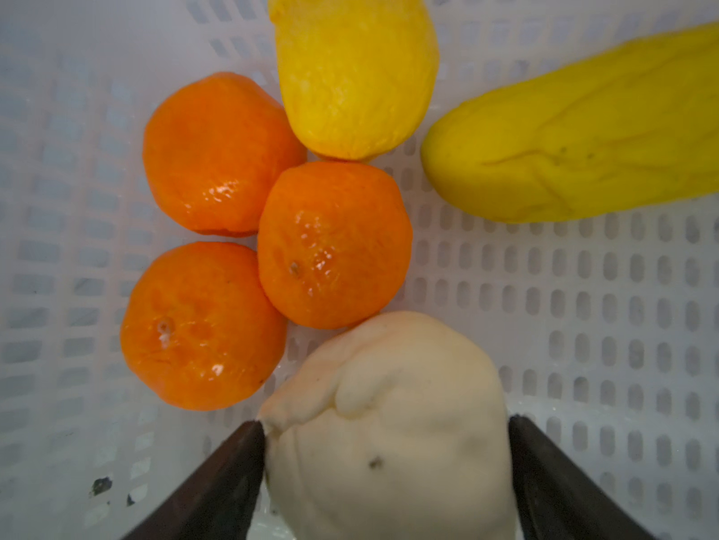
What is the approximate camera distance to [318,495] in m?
0.076

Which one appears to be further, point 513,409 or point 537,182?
point 513,409

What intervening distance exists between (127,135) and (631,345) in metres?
0.217

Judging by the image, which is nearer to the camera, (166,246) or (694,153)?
(694,153)

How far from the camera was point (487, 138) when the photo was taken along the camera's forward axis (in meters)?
0.092

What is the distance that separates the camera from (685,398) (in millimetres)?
107

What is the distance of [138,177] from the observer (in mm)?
134

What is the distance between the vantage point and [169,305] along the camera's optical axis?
11.1 centimetres

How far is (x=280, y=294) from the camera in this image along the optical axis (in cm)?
10.8

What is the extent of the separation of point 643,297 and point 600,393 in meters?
0.040

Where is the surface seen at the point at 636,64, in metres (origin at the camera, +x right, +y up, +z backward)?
(0.079, 0.055, -0.079)

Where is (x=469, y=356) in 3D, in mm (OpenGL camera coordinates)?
(31, -23, -83)

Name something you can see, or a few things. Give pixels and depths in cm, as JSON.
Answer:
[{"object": "cream-white bulb", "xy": [390, 411], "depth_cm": 7.5}]

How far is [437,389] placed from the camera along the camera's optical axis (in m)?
0.076

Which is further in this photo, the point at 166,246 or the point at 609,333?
the point at 166,246

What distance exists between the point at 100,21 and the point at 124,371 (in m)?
0.126

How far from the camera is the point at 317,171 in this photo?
0.350 ft

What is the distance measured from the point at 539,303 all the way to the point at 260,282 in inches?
4.44
